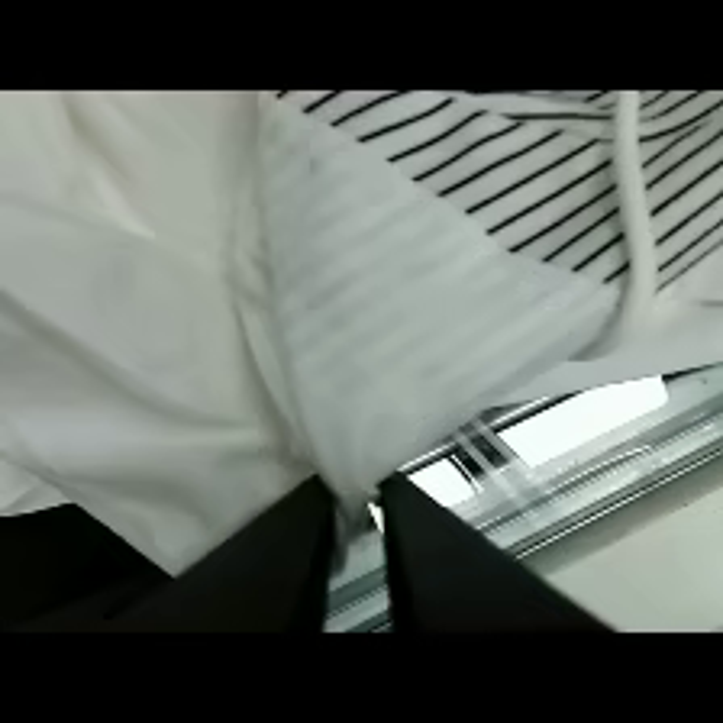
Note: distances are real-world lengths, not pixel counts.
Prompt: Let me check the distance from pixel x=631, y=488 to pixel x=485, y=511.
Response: Around 2.2 inches.

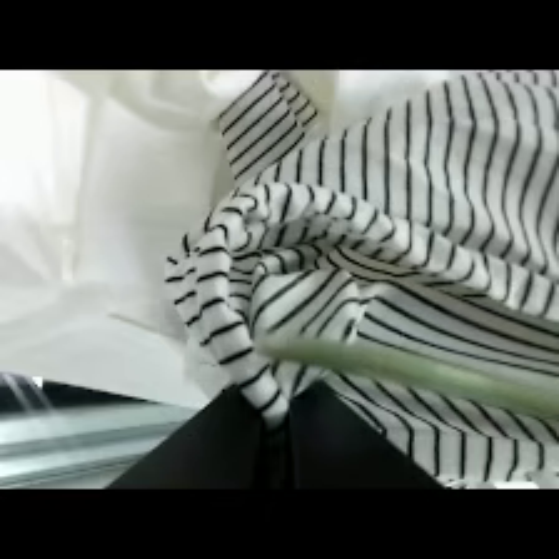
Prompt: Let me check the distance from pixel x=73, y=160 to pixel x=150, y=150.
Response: Around 1.2 inches.

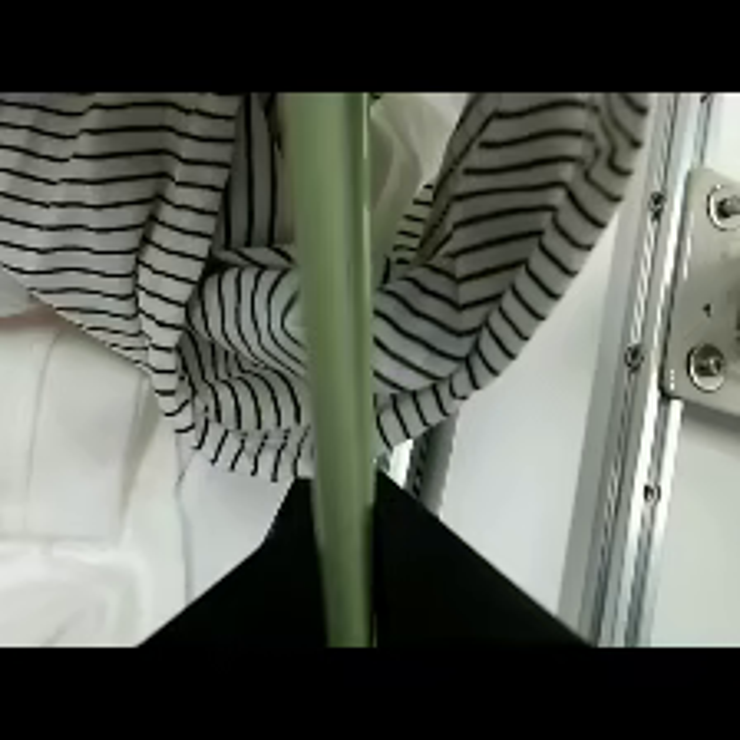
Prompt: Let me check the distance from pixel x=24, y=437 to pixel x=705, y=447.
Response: Around 10.7 inches.

